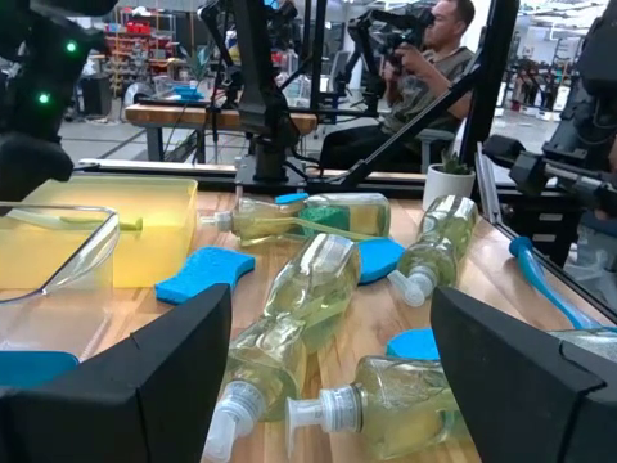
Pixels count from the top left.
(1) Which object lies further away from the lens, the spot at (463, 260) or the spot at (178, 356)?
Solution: The spot at (463, 260)
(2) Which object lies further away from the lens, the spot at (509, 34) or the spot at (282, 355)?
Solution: The spot at (509, 34)
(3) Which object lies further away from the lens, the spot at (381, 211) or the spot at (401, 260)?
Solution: The spot at (381, 211)
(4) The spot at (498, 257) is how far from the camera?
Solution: 0.589 m
